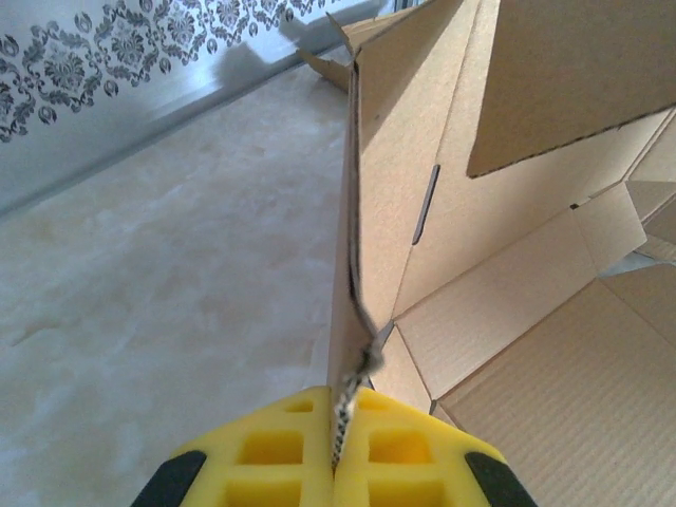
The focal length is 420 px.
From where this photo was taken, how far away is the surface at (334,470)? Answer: 60 mm
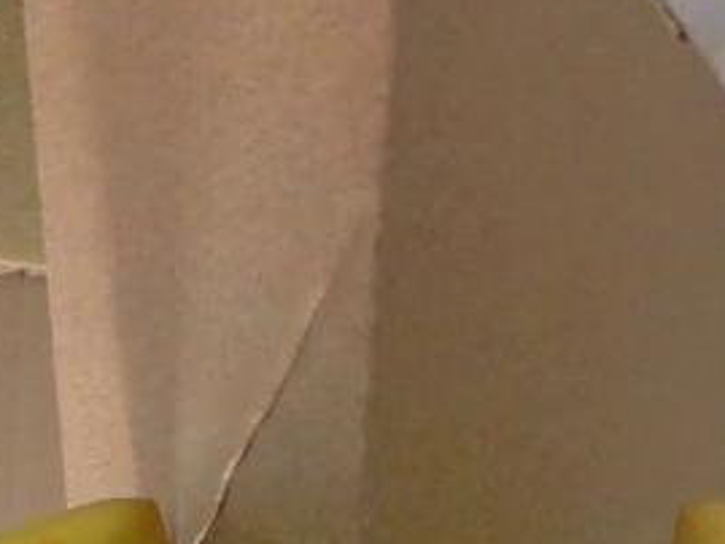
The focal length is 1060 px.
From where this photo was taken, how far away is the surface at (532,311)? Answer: 105 mm
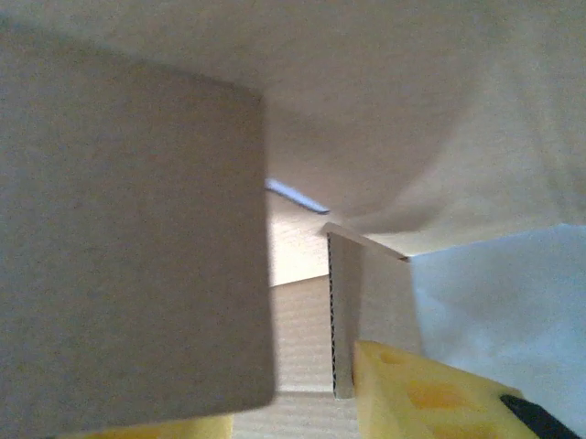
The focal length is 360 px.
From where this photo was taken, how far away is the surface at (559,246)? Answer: 112 mm
